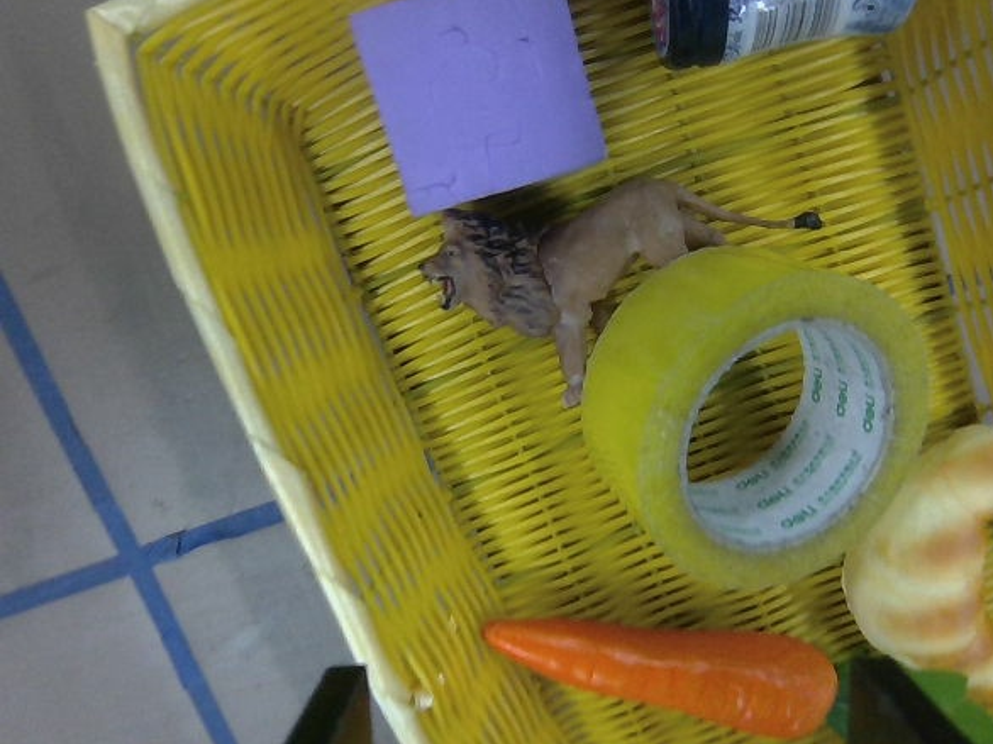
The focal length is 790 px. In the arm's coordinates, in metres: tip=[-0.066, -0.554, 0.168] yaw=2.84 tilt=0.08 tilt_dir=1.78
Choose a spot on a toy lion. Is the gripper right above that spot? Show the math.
Toy lion: pixel (544, 287)
Going straight down, the gripper lands at: (562, 470)
Error right in the image ≈ -0.006 m
Error up in the image ≈ 0.076 m
Image right, in the arm's axes = (cos(yaw), sin(yaw)) = (cos(2.84), sin(2.84)) = (-0.955, 0.297)
Image up, in the arm's axes = (-sin(yaw), cos(yaw)) = (-0.297, -0.955)
Move = error right × image right + error up × image up = -0.006 × (-0.955, 0.297) + 0.076 × (-0.297, -0.955) = (-0.017, -0.074) m
New position = tip + move = (-0.066, -0.554) + (-0.017, -0.074) = (-0.083, -0.628) m
Length of the move = √((-0.017)² + (-0.074)²) = 0.076 m
Lined up (within 0.02 m)? 0.076 ≥ 0.02, so no
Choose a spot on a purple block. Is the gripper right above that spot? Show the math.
Purple block: pixel (471, 66)
Going straight down, the gripper lands at: (562, 470)
Error right in the image ≈ -0.027 m
Error up in the image ≈ 0.140 m
Image right, in the arm's axes = (cos(yaw), sin(yaw)) = (cos(2.84), sin(2.84)) = (-0.955, 0.297)
Image up, in the arm's axes = (-sin(yaw), cos(yaw)) = (-0.297, -0.955)
Move = error right × image right + error up × image up = -0.027 × (-0.955, 0.297) + 0.140 × (-0.297, -0.955) = (-0.016, -0.142) m
New position = tip + move = (-0.066, -0.554) + (-0.016, -0.142) = (-0.082, -0.696) m
Length of the move = √((-0.016)² + (-0.142)²) = 0.143 m
Lined up (within 0.02 m)? 0.143 ≥ 0.02, so no
